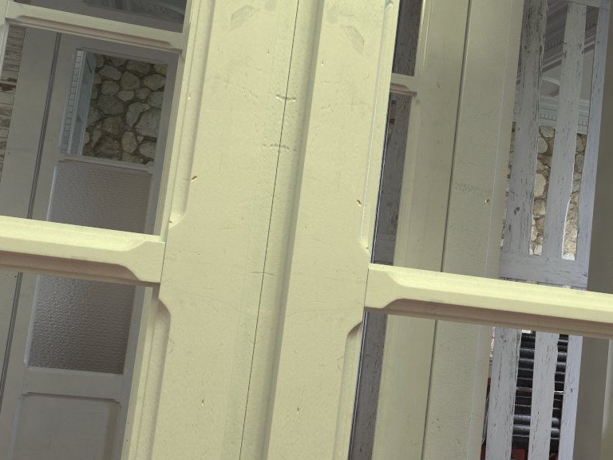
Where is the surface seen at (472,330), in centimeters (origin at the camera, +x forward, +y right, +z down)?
(151, 35, 21)

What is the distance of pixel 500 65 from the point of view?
1545 mm

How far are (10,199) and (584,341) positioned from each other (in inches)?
94.6

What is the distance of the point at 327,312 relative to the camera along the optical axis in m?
0.58

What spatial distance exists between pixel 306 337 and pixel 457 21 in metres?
1.16

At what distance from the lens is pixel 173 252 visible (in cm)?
55

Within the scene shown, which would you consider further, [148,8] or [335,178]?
[148,8]

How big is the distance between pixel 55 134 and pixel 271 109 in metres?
2.42

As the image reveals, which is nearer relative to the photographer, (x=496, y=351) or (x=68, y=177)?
(x=68, y=177)

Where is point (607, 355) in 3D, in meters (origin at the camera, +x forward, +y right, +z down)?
(2.82, 1.19, 0.50)

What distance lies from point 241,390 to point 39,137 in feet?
8.11

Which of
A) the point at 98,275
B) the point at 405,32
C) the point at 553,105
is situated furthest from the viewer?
the point at 553,105

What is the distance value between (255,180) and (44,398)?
251cm

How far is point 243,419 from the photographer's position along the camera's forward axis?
1.92 ft

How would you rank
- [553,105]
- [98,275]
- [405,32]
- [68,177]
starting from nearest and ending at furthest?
[98,275] → [68,177] → [405,32] → [553,105]

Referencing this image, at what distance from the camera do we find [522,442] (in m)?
3.67

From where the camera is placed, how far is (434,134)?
1518mm

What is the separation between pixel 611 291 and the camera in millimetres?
2847

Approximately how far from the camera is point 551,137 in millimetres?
6465

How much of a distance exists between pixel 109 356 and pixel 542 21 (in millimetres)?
2448

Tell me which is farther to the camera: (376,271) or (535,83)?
(535,83)

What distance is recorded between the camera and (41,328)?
2.78 m

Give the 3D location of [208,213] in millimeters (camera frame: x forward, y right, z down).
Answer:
(560, -77, -13)
